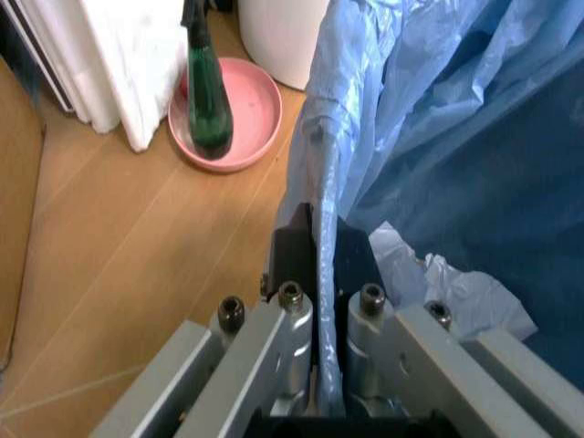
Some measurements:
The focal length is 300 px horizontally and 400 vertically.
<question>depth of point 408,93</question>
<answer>16.5 centimetres</answer>
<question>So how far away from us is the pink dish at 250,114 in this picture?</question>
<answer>62.6 centimetres</answer>
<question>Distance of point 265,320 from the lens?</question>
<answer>8.2 centimetres</answer>
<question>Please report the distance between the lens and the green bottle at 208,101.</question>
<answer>50.4 centimetres</answer>
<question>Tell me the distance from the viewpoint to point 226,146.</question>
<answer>56.8 centimetres</answer>
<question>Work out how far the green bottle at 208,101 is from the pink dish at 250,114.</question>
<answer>13.4 centimetres</answer>
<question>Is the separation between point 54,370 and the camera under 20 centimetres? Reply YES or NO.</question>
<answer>NO</answer>
